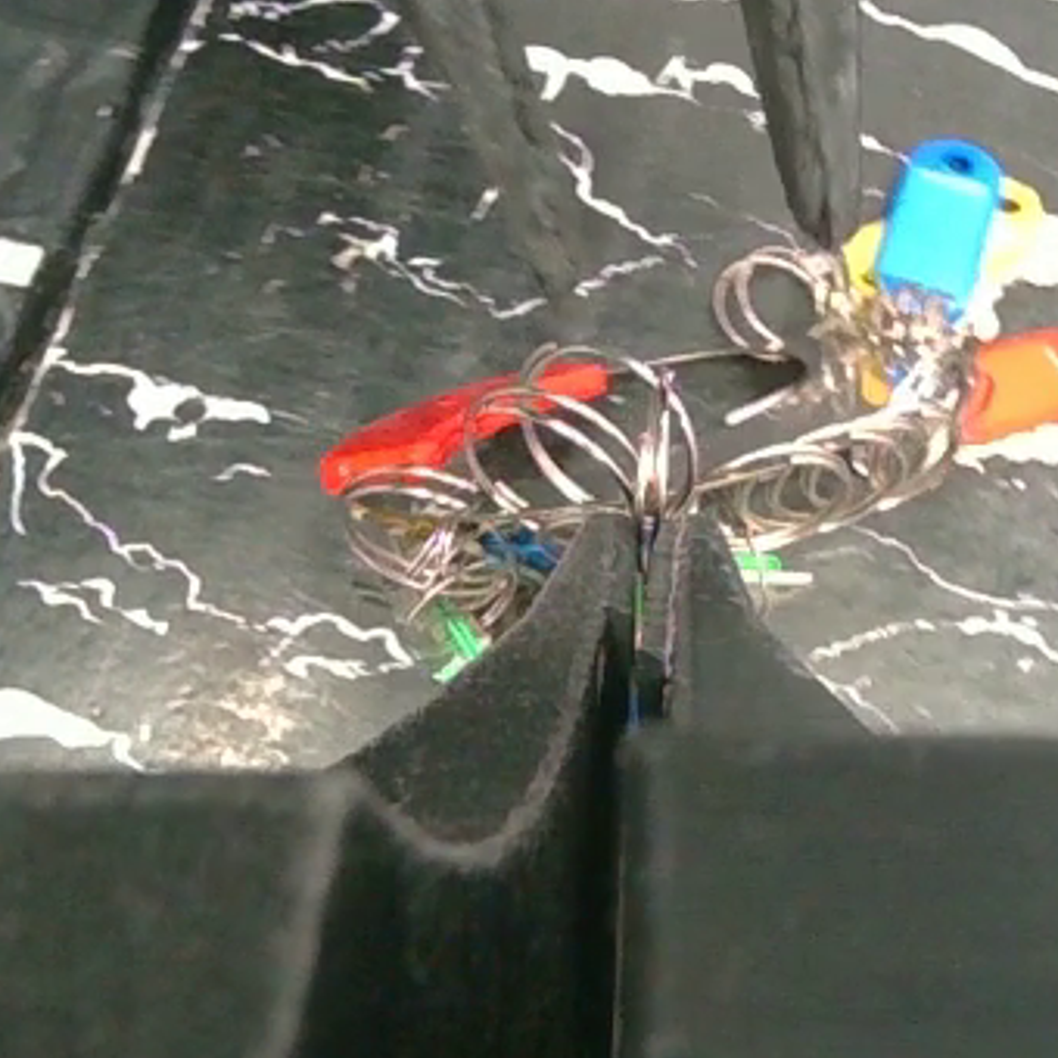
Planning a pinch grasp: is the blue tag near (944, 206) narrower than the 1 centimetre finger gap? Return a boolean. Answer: False
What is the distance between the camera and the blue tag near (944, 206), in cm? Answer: 27.3 centimetres
